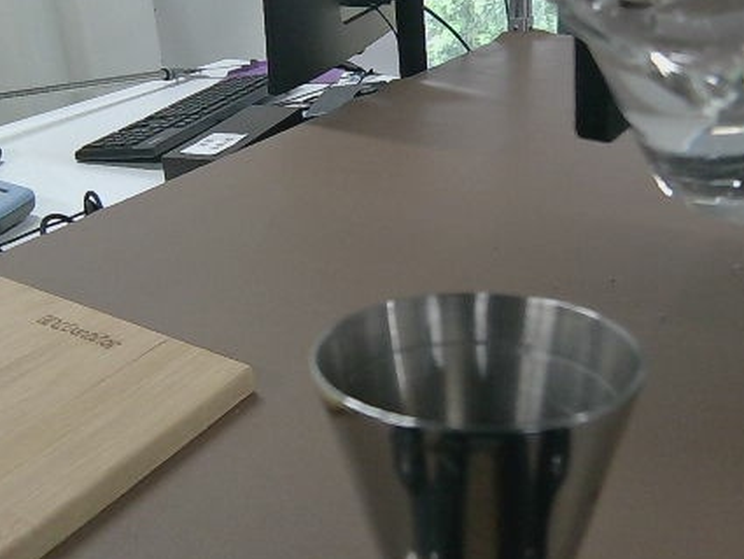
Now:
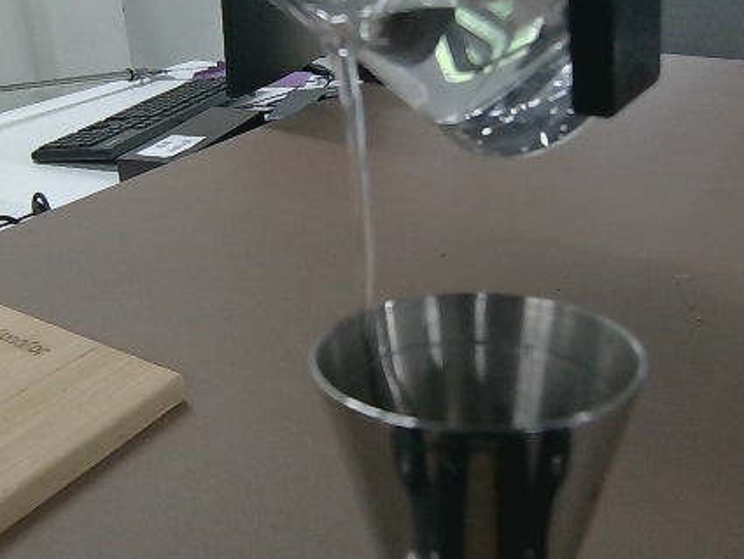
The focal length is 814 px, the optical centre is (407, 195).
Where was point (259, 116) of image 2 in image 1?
[298, 113]
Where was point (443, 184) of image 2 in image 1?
[489, 178]
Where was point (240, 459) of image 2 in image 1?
[314, 448]
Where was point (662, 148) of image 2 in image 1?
hidden
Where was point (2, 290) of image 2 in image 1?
[66, 286]
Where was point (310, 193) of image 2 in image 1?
[358, 188]
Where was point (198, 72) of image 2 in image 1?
[232, 70]
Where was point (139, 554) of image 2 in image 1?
[224, 540]
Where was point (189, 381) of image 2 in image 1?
[259, 372]
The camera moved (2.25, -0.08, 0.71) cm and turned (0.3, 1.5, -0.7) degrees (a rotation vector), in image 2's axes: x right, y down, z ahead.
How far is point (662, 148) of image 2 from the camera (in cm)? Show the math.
In image 1: hidden, so can't triangulate
Depth by eye ≈ 83.0 cm
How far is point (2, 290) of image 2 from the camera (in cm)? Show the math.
In image 1: (66, 286)
Lens distortion: small
Corrected for the turn = (66, 286) rotated by (-0.3, -1.5, 0.7) degrees = (39, 287)
Parallax in x = 39 − 2 = 37 px
Pixels from centre = 39 − 407 = -368 px
Depth = (focal length × move right − pixels from centre × move ahead) ÷ parallax = (814 × 2.25 − (-368) × 0.71) ÷ 37 = (1831.5 − (-261.28)) ÷ 37 = 2092.78 ÷ 37 = 56.6 cm
